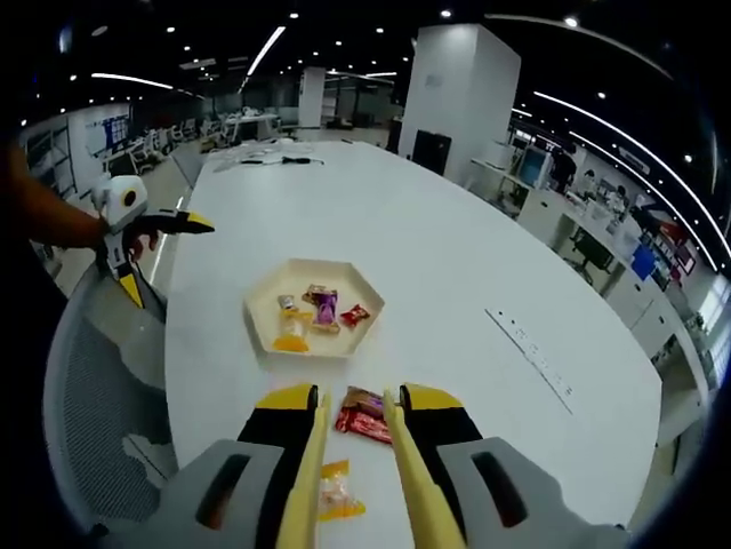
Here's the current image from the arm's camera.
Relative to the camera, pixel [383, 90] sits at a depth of 5.00 metres.
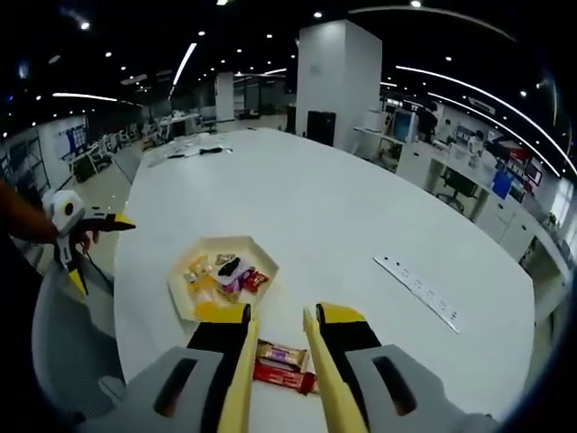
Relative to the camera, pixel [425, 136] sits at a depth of 2.52 metres.
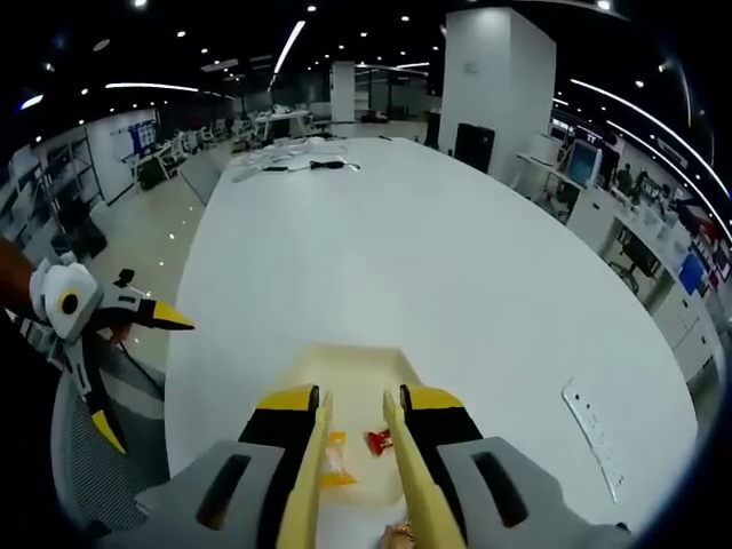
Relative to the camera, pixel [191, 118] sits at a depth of 4.00 metres.
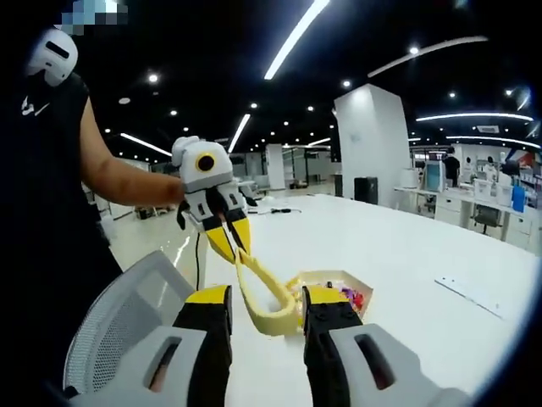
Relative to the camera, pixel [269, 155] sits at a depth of 5.74 metres.
